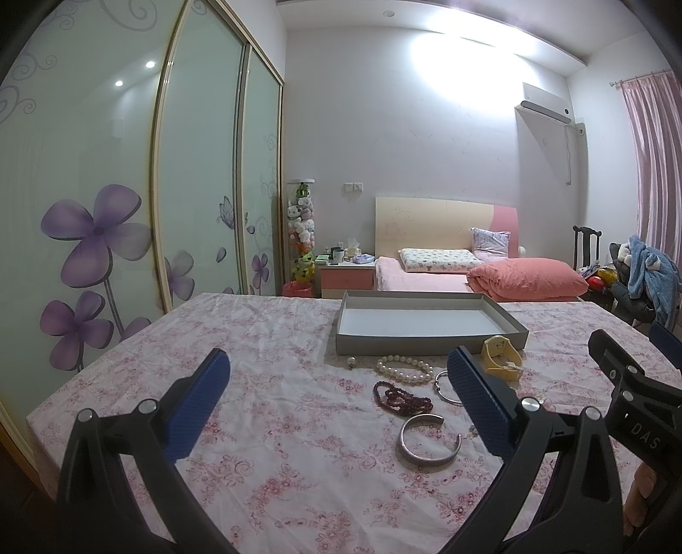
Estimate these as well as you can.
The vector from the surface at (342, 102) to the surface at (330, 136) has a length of 0.39 meters.
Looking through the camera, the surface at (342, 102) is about 2.09 meters away.
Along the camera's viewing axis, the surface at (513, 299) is 1.17 meters out.
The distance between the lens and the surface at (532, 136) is 1.96 meters.
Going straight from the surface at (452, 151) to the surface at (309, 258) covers 1.70 meters.
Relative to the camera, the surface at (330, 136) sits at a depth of 2.19 meters.
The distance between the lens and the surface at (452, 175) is 2.19 meters.
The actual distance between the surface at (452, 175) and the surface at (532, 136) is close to 1.21 meters.
